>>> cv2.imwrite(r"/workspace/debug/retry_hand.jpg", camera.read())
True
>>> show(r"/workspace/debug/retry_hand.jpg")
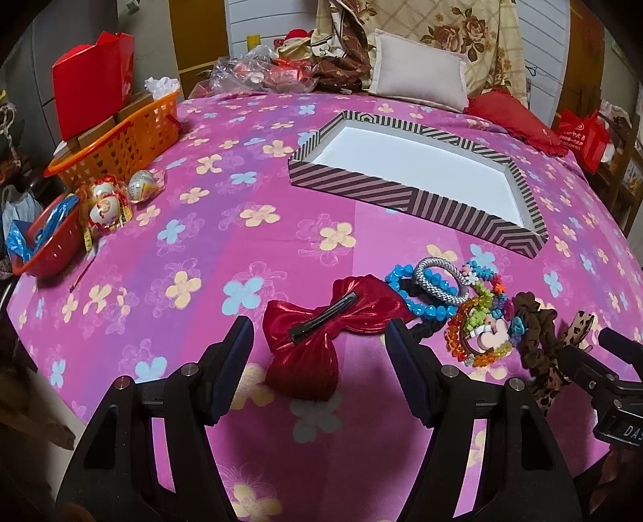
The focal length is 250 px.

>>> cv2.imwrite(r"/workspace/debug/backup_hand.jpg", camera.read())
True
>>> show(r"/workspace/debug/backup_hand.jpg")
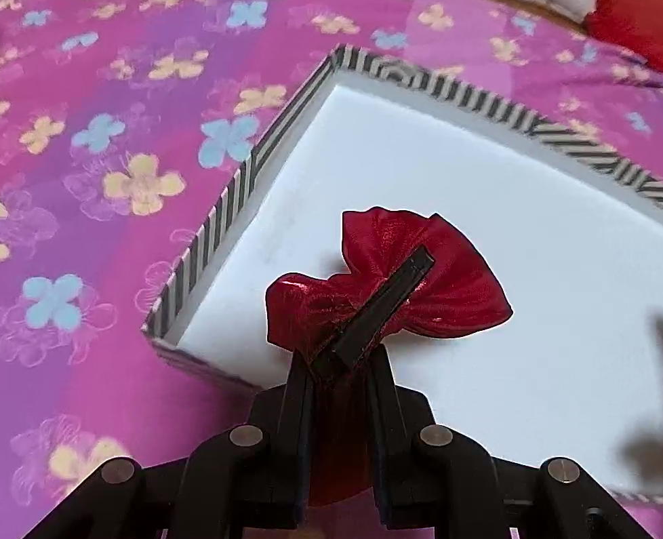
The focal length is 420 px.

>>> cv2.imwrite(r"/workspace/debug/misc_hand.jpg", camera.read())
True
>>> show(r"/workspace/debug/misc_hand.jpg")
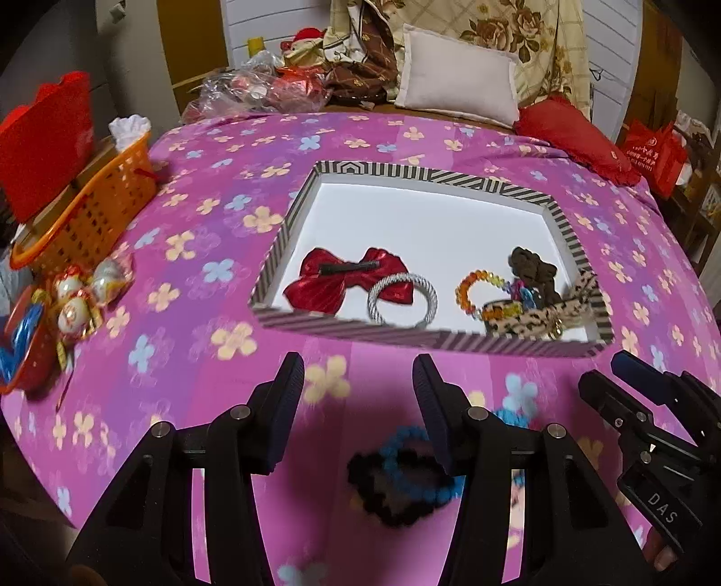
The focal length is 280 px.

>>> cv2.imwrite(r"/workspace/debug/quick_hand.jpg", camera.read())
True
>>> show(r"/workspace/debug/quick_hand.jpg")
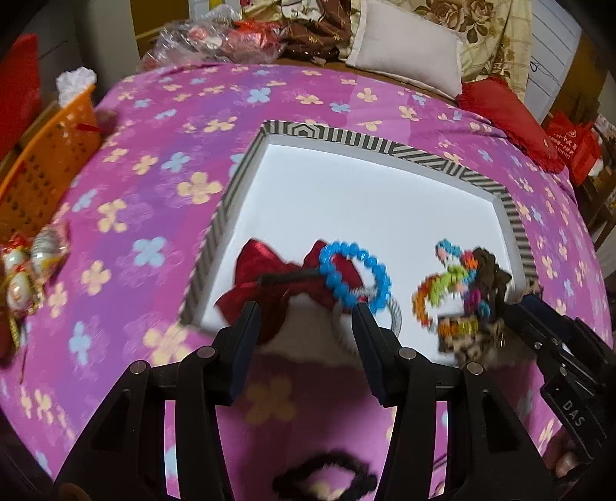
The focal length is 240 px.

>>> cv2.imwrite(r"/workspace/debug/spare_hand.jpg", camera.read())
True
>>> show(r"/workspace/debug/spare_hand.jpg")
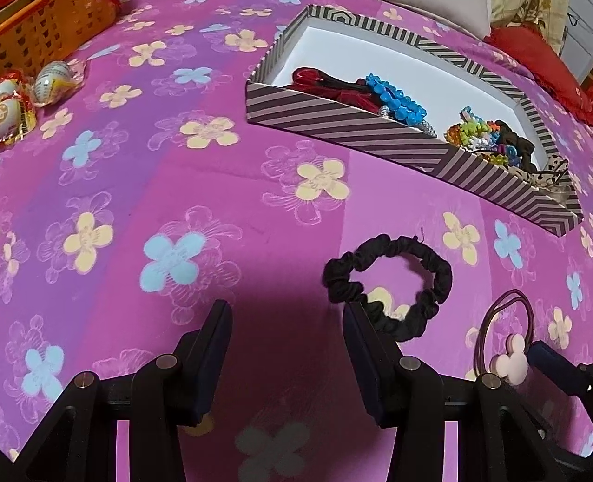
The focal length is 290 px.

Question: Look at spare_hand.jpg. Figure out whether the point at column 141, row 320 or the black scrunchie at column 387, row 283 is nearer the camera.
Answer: the point at column 141, row 320

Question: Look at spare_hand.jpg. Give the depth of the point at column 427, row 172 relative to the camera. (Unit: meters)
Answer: 0.204 metres

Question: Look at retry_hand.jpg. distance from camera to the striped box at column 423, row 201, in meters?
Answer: 0.247 metres

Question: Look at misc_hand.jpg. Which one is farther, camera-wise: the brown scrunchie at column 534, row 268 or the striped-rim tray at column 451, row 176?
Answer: the striped-rim tray

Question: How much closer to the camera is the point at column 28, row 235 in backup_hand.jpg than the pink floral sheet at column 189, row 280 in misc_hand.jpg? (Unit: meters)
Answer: 0.074 metres

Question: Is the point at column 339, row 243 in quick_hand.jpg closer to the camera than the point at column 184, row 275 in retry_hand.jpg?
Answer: yes

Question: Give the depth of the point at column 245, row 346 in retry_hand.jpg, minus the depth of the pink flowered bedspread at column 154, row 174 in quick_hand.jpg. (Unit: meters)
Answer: -0.144 metres

